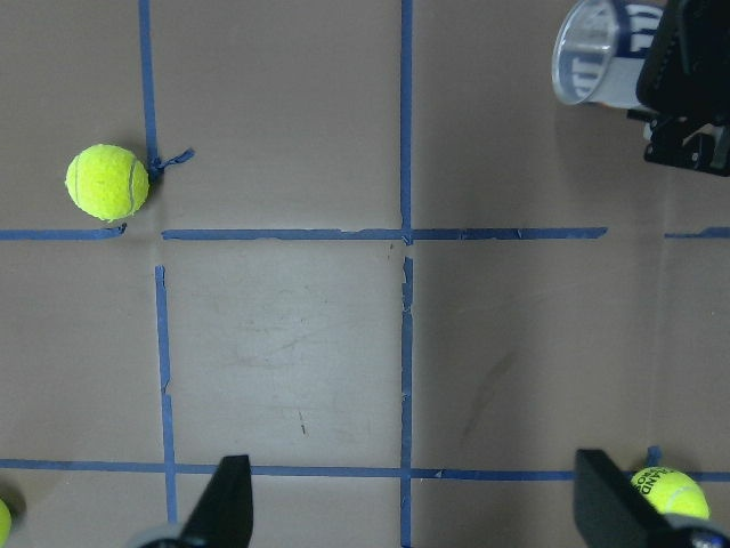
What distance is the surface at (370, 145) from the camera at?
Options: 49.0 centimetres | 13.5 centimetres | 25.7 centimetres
49.0 centimetres
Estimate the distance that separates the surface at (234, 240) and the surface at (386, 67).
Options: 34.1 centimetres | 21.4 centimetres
21.4 centimetres
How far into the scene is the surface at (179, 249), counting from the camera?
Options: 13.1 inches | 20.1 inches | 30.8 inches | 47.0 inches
20.1 inches
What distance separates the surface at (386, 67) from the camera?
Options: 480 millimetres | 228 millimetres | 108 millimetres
480 millimetres
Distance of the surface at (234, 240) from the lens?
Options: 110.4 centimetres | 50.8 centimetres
50.8 centimetres
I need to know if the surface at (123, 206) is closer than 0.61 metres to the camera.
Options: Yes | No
Yes
